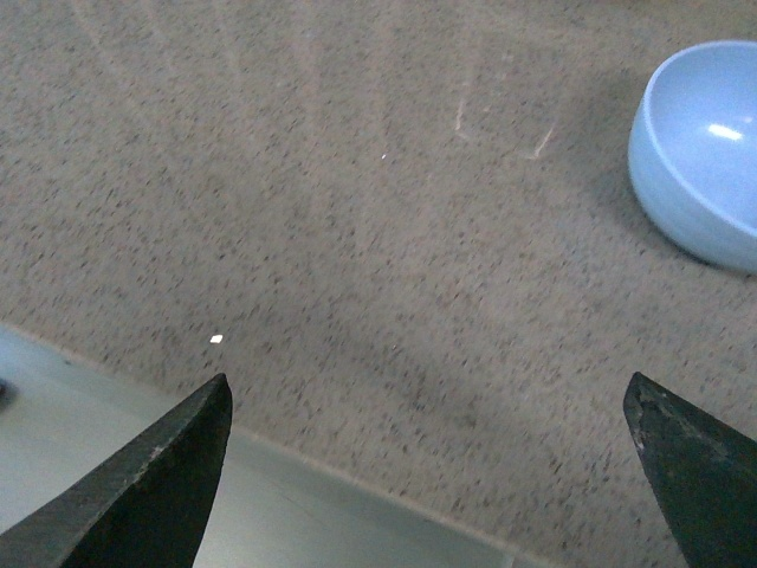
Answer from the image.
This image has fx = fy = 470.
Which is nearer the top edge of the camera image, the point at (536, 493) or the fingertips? the fingertips
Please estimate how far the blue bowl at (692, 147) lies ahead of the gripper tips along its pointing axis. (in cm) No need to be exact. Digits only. 21
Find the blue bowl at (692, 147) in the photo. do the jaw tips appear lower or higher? lower
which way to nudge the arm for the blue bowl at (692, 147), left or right right
